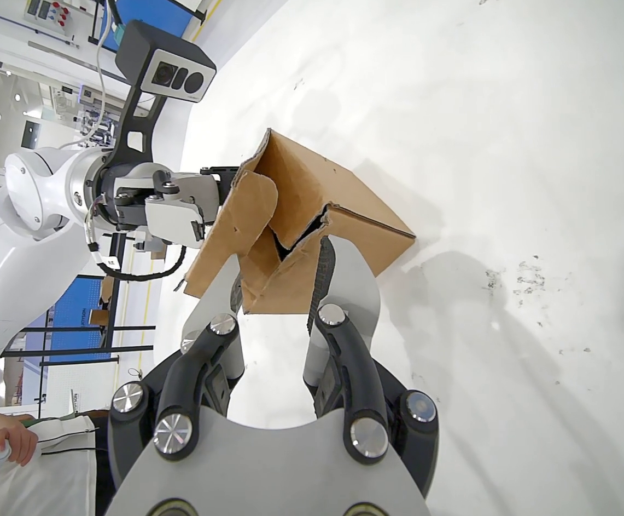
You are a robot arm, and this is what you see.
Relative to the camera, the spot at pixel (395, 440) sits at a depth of 3 inches.
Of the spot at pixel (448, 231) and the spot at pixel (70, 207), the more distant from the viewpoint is the spot at pixel (70, 207).
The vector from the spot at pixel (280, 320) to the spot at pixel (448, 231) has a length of 7 inches.
